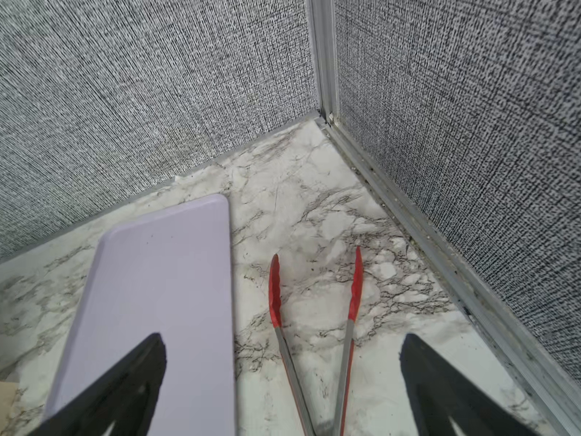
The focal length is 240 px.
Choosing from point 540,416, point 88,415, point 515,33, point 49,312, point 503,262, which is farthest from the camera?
point 49,312

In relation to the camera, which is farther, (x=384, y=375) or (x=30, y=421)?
(x=30, y=421)

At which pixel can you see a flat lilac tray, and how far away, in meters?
(156, 282), 0.407 meters

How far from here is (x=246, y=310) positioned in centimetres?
35.3

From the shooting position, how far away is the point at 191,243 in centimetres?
43.5

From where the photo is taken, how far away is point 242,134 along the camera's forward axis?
536 millimetres

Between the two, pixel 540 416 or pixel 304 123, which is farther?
pixel 304 123

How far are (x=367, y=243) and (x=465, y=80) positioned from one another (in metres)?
0.215

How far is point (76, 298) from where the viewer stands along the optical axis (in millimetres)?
427

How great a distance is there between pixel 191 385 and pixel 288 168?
1.187 ft

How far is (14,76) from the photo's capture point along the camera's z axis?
34.7cm

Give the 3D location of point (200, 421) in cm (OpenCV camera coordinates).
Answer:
(-10.7, 22.5, 29.3)

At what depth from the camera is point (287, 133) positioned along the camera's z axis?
54.2cm

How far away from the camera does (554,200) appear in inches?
8.89

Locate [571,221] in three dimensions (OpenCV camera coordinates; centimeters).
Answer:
(24.7, 0.3, 22.0)

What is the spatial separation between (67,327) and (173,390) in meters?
0.238

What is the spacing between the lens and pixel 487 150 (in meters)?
0.268

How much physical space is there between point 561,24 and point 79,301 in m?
0.658
